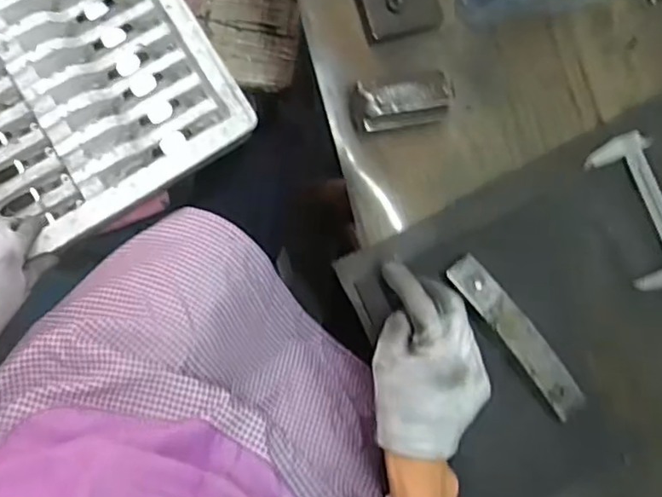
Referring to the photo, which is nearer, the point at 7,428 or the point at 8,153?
the point at 7,428

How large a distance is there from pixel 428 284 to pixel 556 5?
0.873 ft

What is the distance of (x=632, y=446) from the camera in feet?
1.803

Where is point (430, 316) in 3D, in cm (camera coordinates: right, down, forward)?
(6.8, 4.6, 46.0)

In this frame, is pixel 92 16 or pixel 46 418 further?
pixel 92 16

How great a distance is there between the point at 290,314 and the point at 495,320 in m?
0.255

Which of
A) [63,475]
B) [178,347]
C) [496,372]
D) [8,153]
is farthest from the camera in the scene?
[8,153]

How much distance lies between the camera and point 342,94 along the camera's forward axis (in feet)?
1.644

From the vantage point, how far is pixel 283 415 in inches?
24.41

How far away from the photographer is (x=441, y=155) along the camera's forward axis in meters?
0.518

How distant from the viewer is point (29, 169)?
0.606 meters

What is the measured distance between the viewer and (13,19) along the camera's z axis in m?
0.579

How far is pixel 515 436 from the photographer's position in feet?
1.659

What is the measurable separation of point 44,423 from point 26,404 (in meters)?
0.026

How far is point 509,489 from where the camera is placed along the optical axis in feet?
1.668

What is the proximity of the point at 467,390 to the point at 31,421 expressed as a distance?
13.26 inches

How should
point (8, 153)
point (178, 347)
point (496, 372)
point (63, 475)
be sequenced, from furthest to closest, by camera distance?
point (8, 153) > point (178, 347) > point (496, 372) > point (63, 475)

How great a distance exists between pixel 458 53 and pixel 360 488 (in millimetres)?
411

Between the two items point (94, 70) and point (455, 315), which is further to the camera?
point (94, 70)

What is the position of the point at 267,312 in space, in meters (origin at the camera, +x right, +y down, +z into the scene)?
(-0.072, 0.066, 0.651)

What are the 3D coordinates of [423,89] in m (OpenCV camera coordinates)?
(0.068, -0.123, 0.466)

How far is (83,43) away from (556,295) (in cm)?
52.8

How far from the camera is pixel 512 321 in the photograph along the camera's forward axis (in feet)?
1.615
